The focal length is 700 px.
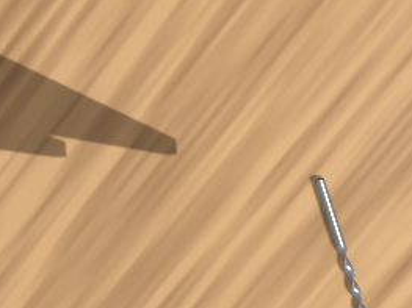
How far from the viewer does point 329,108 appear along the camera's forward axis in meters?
0.217

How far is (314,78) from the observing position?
216 mm

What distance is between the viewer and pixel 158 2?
0.218 m

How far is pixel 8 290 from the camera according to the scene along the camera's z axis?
24.3cm

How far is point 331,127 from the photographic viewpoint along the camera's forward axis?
218mm

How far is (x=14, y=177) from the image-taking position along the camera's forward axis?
0.771 feet

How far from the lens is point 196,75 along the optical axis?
0.725 ft
